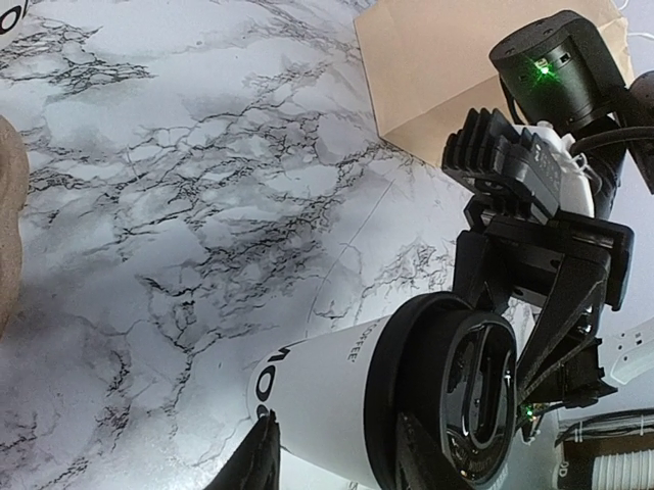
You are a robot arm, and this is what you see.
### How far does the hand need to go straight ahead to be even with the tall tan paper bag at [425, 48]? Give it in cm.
31 centimeters

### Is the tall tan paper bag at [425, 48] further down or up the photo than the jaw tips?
up

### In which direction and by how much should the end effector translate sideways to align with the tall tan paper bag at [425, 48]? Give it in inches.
right 4 inches

